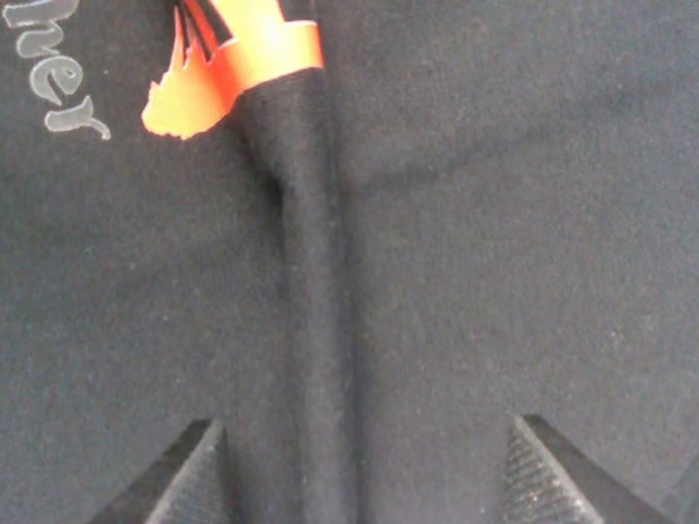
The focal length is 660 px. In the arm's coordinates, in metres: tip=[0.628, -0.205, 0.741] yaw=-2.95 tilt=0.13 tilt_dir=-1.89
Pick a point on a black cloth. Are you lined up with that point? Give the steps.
Black cloth: pixel (518, 137)
Going straight down, the gripper lands at: (362, 383)
Gap right in the picture ≈ 0.033 m
Gap up in the picture ≈ 0.051 m
Picture right, in the arm's axes = (cos(yaw), sin(yaw)) = (cos(-2.95), sin(-2.95)) = (-0.982, -0.190)
Picture up, in the arm's axes = (-sin(yaw), cos(yaw)) = (0.190, -0.982)
Move = gap right × picture right + gap up × picture up = 0.033 × (-0.982, -0.190) + 0.051 × (0.190, -0.982) = (-0.023, -0.056) m
Target = tip + move = (0.628, -0.205) + (-0.023, -0.056) = (0.605, -0.261) m
Length of the move = √((-0.023)² + (-0.056)²) = 0.061 m
Lined up (within 0.02 m)? 0.061 ≥ 0.02, so no
